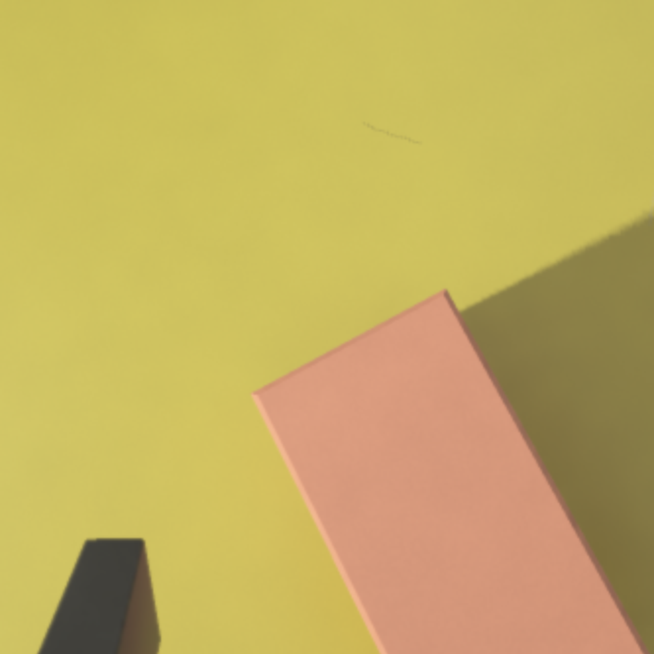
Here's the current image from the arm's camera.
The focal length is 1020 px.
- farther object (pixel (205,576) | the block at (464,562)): pixel (205,576)
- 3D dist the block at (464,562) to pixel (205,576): 64 mm
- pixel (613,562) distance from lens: 200 mm
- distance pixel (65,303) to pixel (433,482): 95 mm
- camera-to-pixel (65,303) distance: 222 mm
